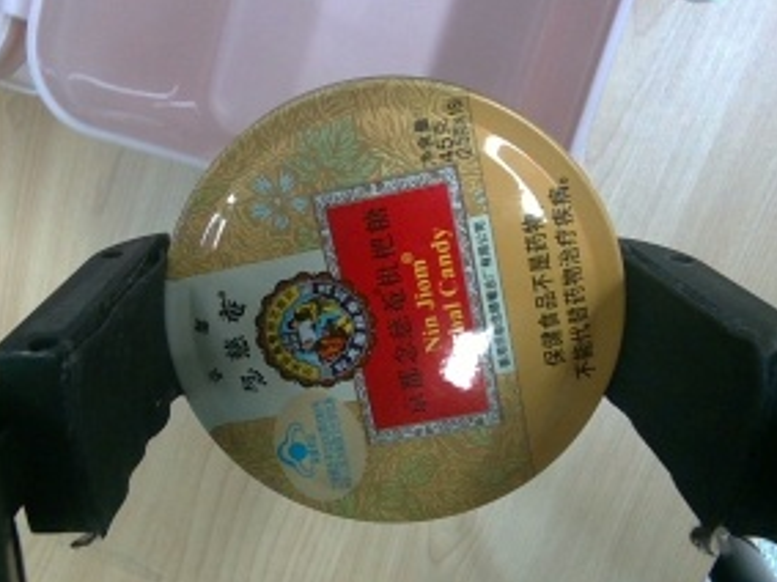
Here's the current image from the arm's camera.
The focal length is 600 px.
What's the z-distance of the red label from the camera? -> Approximately 3.4 inches
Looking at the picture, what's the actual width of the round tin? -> Approximately 2.7 inches
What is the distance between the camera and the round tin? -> Approximately 3.4 inches
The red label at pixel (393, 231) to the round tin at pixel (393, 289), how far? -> Approximately 0.3 inches
